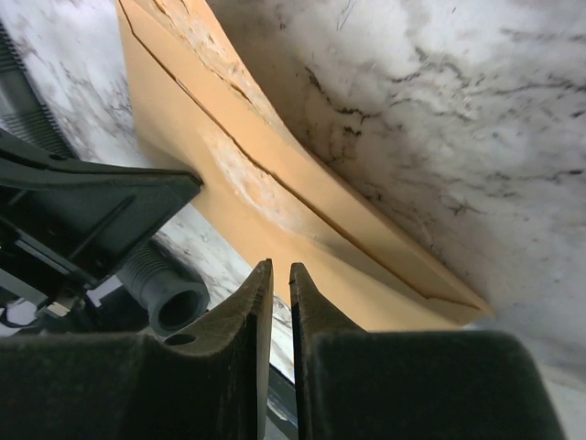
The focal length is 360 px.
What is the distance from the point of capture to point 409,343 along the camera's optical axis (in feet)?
0.11

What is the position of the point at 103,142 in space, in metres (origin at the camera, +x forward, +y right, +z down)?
(0.322, -0.173, -0.072)

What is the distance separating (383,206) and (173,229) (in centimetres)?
22.6

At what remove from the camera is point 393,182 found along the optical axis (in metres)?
0.12

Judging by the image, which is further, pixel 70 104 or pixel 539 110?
pixel 70 104

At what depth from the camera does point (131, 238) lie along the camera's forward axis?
0.21 m

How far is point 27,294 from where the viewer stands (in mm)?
189

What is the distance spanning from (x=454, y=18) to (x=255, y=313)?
87mm

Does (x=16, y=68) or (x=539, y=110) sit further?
(x=16, y=68)

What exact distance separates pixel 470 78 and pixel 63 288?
0.22 meters

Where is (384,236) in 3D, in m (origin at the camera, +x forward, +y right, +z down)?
(0.130, 0.032, 0.005)

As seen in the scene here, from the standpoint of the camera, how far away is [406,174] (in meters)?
0.11

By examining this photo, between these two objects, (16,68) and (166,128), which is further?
(16,68)

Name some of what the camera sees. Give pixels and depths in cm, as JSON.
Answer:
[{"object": "envelope", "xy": [275, 197], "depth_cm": 16.6}]

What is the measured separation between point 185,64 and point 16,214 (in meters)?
0.12

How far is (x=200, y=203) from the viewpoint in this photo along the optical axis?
0.754 feet

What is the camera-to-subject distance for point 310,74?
11.9cm

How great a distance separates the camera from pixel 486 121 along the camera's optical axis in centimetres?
8.8
